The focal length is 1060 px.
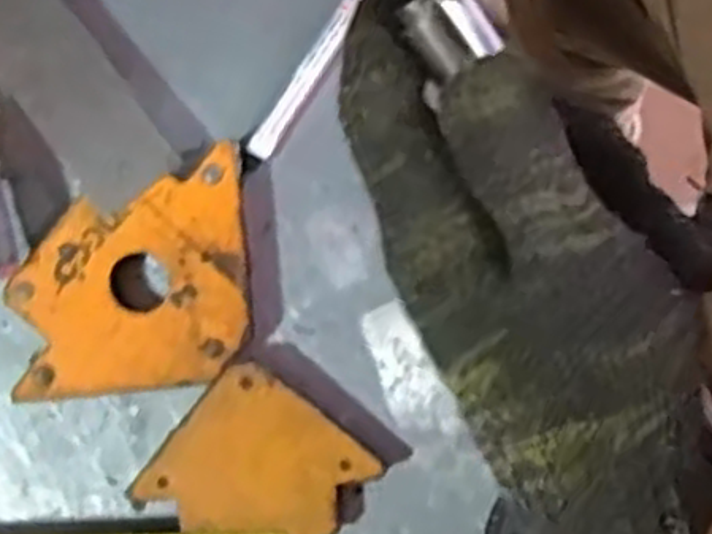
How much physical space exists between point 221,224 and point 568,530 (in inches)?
10.26

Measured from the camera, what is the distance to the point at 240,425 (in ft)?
1.577

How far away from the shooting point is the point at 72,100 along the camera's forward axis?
0.494 metres

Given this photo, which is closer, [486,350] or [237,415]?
[486,350]

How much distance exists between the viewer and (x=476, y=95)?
0.891 ft

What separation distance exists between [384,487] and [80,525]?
142 millimetres

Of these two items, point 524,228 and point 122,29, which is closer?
point 524,228

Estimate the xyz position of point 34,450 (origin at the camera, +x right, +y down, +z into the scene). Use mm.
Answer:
(-151, 86, 509)

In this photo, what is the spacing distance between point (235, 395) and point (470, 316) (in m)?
0.234

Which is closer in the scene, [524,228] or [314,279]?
[524,228]

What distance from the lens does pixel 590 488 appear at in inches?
10.36

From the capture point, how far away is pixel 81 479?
0.507m

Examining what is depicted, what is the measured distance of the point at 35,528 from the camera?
0.504m

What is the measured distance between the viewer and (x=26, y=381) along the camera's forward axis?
499 mm

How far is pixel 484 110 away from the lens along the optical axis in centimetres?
27.1

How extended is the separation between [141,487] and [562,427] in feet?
0.919

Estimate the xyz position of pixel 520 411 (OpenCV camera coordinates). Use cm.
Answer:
(4.1, 3.6, 26.6)

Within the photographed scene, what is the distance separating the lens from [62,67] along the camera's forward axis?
495mm

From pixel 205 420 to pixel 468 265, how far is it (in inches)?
9.55

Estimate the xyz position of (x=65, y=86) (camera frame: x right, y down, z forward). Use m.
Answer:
(-0.135, -0.084, 0.494)

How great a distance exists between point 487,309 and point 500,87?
5.7 centimetres
